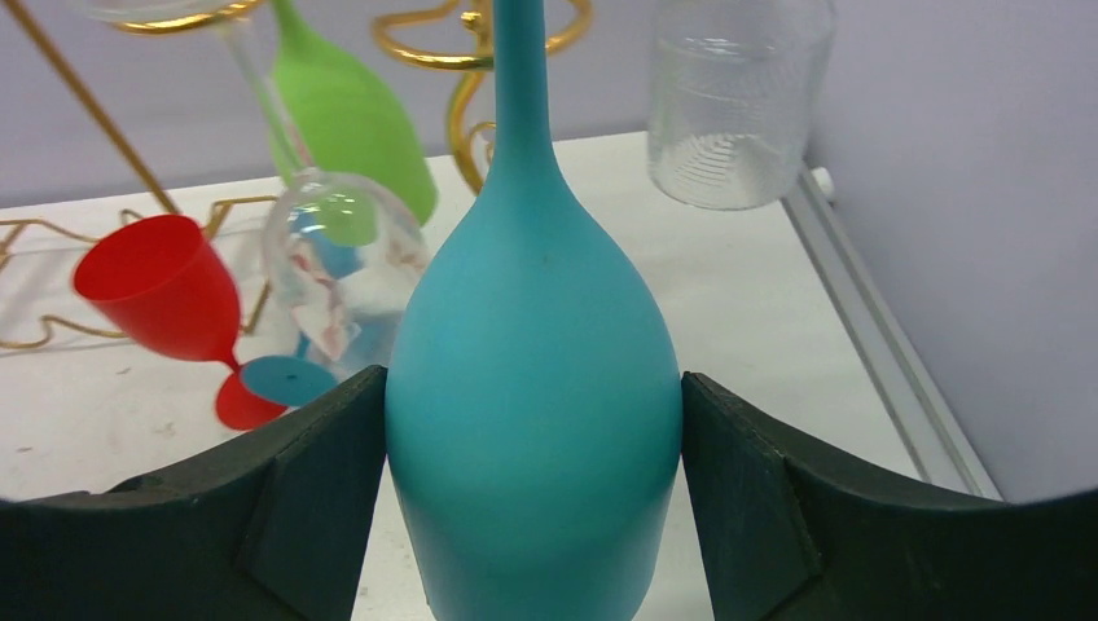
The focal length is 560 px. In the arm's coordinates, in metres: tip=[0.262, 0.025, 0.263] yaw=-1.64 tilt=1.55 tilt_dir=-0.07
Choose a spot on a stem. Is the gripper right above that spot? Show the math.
Stem: pixel (523, 139)
Where the gripper would land: (533, 378)
Gap right in the picture ≈ 0.007 m
Gap up in the picture ≈ 0.004 m
Picture right, in the arm's axes = (cos(yaw), sin(yaw)) = (cos(-1.64), sin(-1.64)) = (-0.069, -0.998)
Picture up, in the arm's axes = (-sin(yaw), cos(yaw)) = (0.998, -0.069)
Move = gap right * picture right + gap up * picture up = 0.007 * (-0.069, -0.998) + 0.004 * (0.998, -0.069) = (0.004, -0.007) m
Target = tip + move = (0.262, 0.025) + (0.004, -0.007) = (0.266, 0.018) m
Distance to move = sqrt(0.004^2 + (-0.007)^2) = 0.008 m
Lined up (within 0.02 m)? 0.008 < 0.02, so yes
